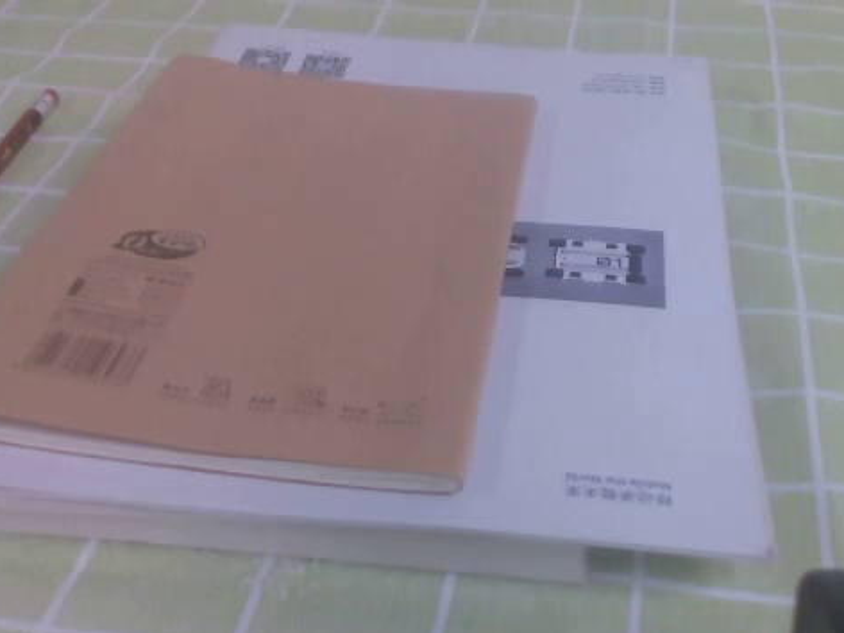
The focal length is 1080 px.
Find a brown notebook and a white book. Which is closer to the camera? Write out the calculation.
Brown notebook: pixel (260, 290), depth: about 32.1 cm
White book: pixel (614, 442), depth: about 28.8 cm
Comparison: 28.8 < 32.1
Closer to the camera: white book
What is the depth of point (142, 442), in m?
0.27
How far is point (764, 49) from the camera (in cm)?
51.3
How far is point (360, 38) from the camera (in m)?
0.48
